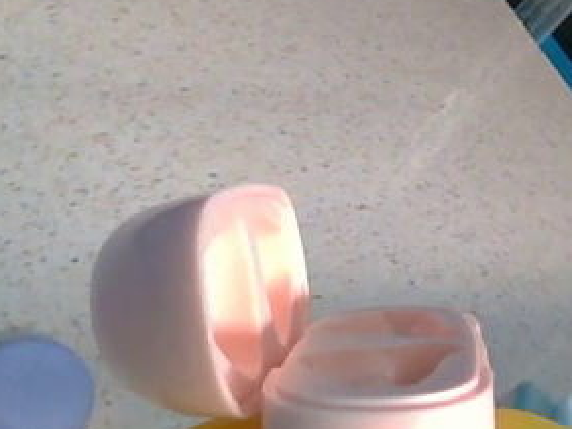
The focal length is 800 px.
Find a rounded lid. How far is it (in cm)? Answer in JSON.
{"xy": [200, 295], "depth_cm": 7.2}
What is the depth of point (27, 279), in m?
0.364
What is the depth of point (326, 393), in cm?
6.4
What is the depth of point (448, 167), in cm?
62.8
